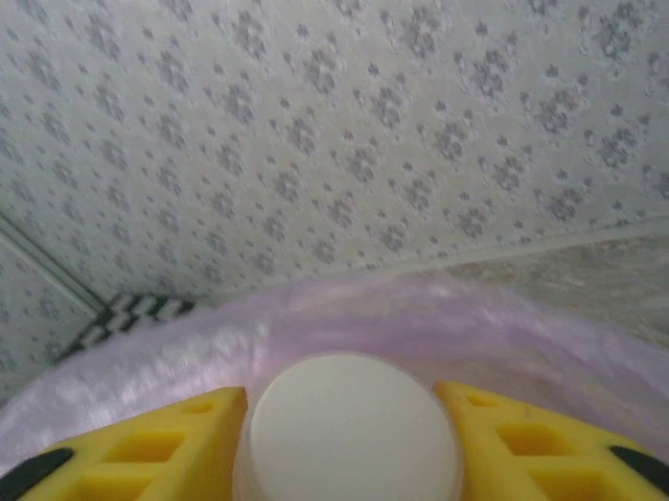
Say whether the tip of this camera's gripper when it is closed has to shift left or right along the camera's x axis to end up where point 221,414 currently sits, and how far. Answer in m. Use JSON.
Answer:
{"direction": "left", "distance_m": 0.023}

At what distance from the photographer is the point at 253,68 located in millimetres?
476

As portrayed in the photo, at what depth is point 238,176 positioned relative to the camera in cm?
58.8

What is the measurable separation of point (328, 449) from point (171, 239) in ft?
2.288

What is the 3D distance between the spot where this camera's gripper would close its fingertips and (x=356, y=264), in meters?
0.571

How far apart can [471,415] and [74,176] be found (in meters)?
0.742

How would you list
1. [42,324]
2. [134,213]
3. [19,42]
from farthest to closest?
1. [42,324]
2. [134,213]
3. [19,42]

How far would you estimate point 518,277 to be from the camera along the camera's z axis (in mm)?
507

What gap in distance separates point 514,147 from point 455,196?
0.314ft

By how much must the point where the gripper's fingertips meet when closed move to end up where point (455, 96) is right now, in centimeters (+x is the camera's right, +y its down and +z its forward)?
(13.2, -20.8, 36.1)

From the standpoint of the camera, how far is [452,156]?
0.504 meters

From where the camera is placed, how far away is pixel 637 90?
415 mm

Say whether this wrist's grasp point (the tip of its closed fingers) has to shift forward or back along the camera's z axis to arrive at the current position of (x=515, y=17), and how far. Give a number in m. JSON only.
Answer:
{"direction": "forward", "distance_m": 0.299}

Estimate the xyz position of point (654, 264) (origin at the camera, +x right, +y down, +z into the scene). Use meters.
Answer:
(0.350, 0.015, 0.443)

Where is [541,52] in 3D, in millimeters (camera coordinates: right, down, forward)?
(208, -201, 409)

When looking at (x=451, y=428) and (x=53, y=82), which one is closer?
(x=451, y=428)

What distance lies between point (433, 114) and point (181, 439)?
46.8 centimetres

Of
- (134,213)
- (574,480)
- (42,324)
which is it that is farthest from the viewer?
(42,324)

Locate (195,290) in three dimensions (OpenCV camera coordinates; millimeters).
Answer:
(-273, 77, 794)

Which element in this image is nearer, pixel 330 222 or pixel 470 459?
pixel 470 459

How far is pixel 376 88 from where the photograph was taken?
46.4 centimetres

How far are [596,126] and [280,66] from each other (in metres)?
0.360

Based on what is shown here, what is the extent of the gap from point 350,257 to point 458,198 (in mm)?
196

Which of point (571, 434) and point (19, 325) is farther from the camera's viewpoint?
point (19, 325)

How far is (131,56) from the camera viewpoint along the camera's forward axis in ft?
1.618

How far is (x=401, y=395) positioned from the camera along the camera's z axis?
81 millimetres

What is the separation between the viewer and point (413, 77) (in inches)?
17.66
